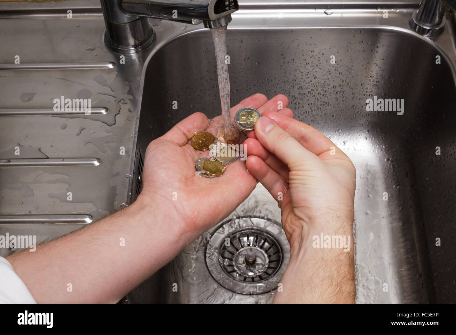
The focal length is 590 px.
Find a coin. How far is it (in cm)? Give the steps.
Location: (209, 167)
Endpoints: (194, 165), (224, 170)
Size in the image = sqrt((224 - 194)^2 + (170 - 165)^2) = 30 px
Physical size ≈ 3.0 cm
Distance from the camera = focal length * physical size / size in the image = 590 * 3.0 / 30 = 59.0 cm
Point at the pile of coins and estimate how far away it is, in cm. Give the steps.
Location: (223, 143)
Endpoints: (197, 172), (255, 110)
Size in the image = sqrt((255 - 197)^2 + (172 - 110)^2) = 85 px
Physical size ≈ 8.7 cm
Distance from the camera = focal length * physical size / size in the image = 590 * 8.7 / 85 = 60.4 cm
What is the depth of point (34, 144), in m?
0.574
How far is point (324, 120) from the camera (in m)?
0.698
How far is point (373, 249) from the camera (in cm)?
63.2
